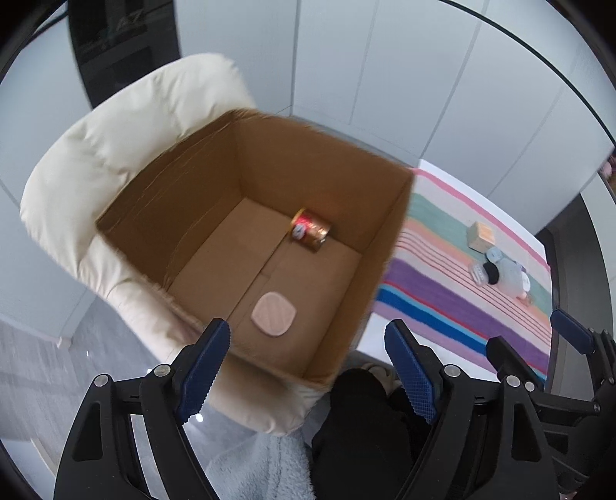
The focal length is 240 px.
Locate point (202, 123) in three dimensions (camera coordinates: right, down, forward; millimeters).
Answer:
(-208, -274, 385)

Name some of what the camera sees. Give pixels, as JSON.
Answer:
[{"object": "cream padded chair", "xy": [100, 154]}]

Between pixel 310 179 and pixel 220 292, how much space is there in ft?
0.795

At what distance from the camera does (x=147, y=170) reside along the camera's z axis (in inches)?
9.22

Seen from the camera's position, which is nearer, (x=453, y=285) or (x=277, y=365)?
(x=277, y=365)

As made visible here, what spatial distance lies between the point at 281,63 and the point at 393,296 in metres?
1.350

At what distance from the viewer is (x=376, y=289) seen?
19.8 cm

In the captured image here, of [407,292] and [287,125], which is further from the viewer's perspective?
[407,292]

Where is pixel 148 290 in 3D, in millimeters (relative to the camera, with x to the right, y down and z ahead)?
(-238, 46, 299)

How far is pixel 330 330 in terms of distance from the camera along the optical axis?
1.150ft

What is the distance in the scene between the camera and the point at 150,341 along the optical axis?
0.792 ft

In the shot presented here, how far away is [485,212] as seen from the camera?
1.656 feet

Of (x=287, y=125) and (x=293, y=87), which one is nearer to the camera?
(x=287, y=125)

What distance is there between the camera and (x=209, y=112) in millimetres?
376

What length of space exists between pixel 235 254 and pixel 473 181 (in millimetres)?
1325

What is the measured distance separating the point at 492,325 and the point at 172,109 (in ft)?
2.518

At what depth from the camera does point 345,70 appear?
3.175 ft

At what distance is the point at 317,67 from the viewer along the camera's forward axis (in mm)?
1024
